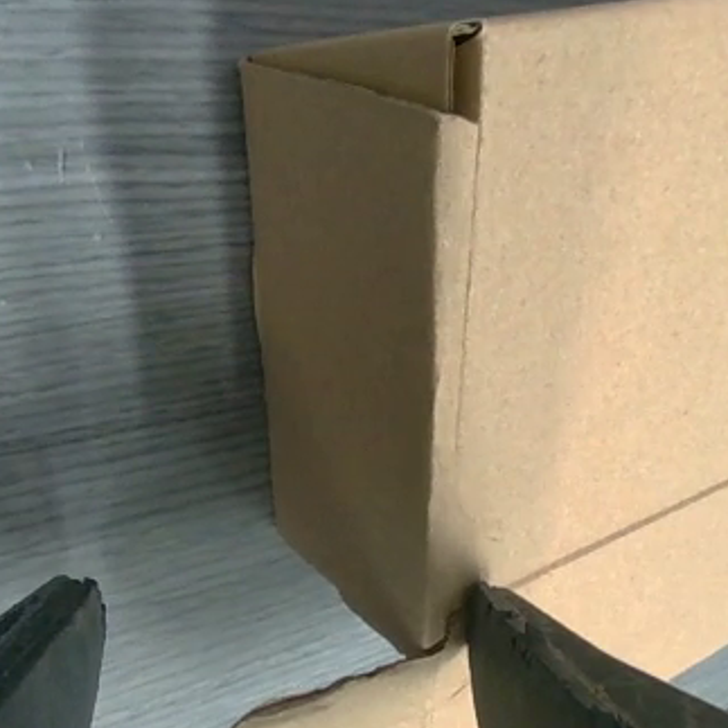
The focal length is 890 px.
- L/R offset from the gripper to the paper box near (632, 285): Right: 0.053 m.
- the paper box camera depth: 0.133 m.
